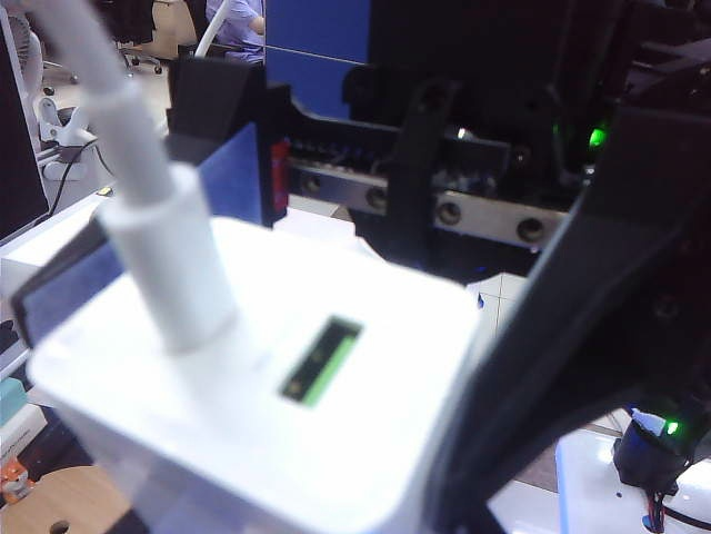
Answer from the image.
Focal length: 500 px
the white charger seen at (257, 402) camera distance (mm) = 52
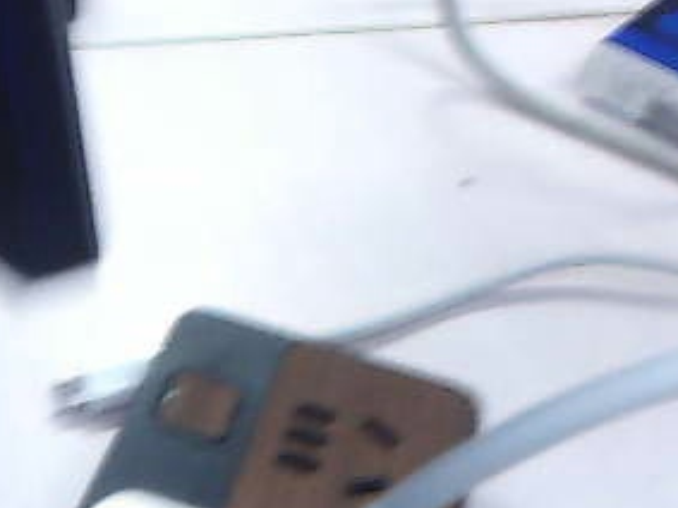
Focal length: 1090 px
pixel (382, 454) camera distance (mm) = 226
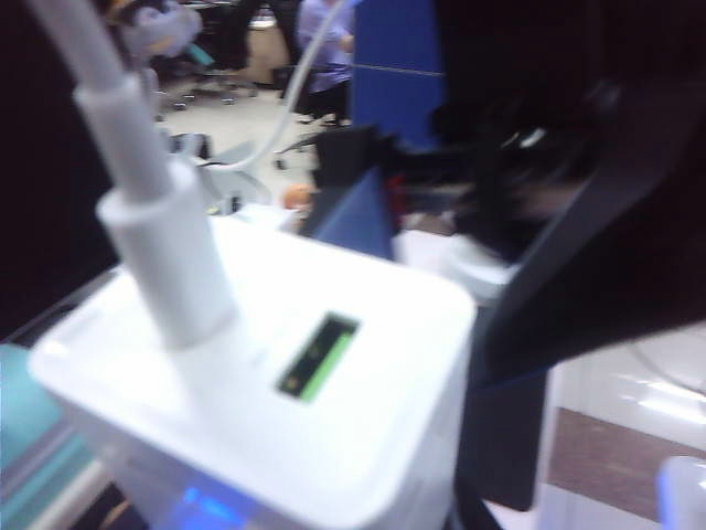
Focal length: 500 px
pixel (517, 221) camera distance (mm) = 162
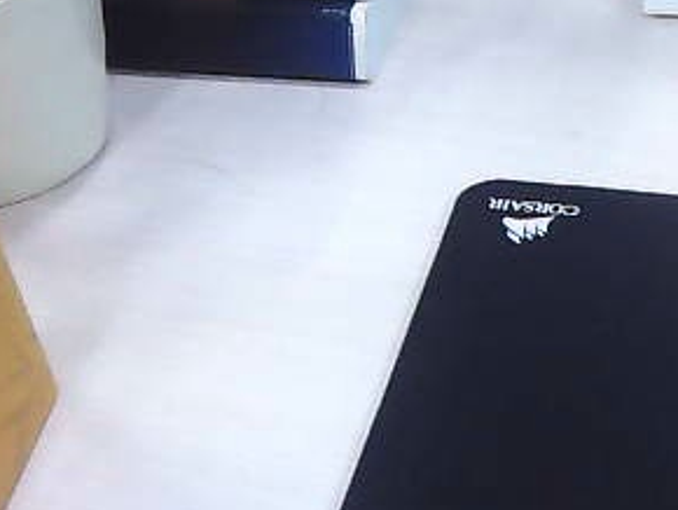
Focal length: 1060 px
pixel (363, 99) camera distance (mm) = 403
